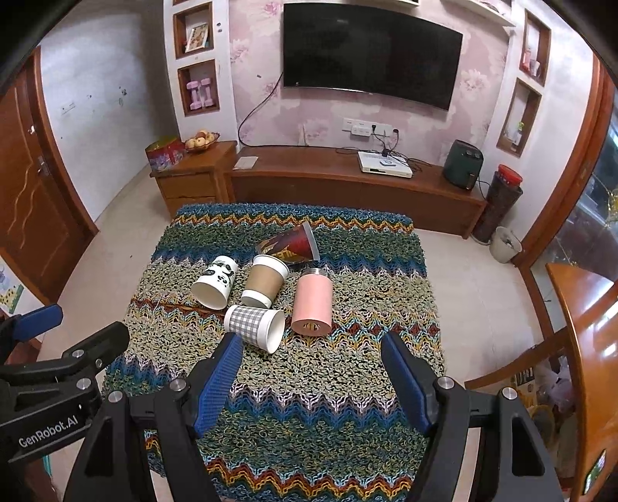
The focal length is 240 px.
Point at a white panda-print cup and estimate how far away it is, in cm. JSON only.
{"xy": [211, 290], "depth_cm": 38.2}
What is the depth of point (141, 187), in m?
1.910
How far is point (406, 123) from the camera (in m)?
1.294
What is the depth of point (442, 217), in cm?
143.0
